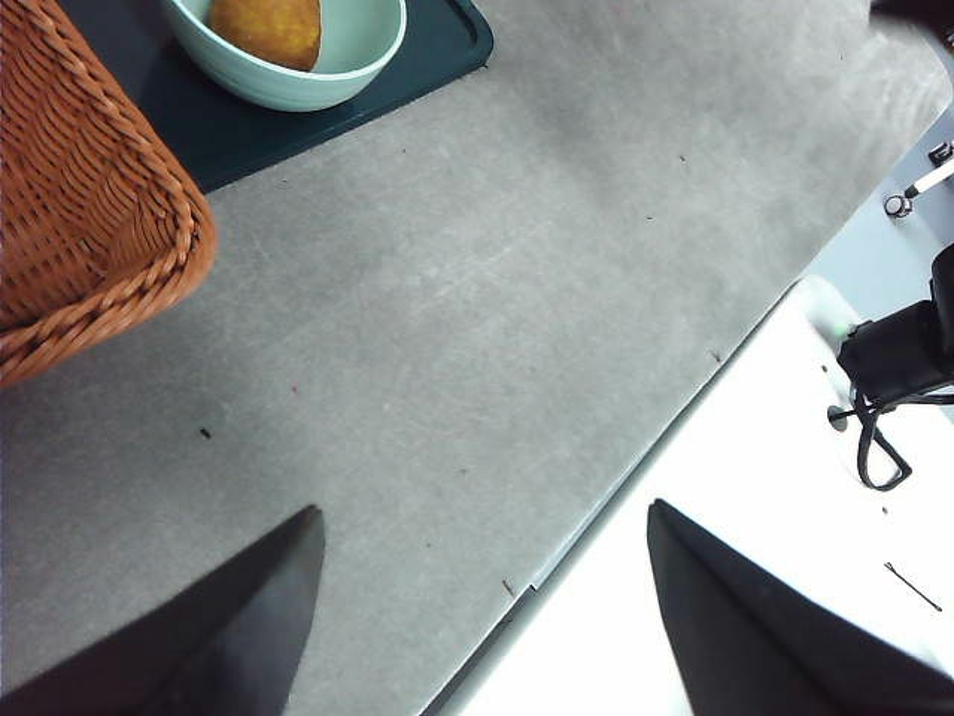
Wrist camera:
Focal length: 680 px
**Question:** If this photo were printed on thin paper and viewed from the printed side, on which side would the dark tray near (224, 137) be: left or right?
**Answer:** left

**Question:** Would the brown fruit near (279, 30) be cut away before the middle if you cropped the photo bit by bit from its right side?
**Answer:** no

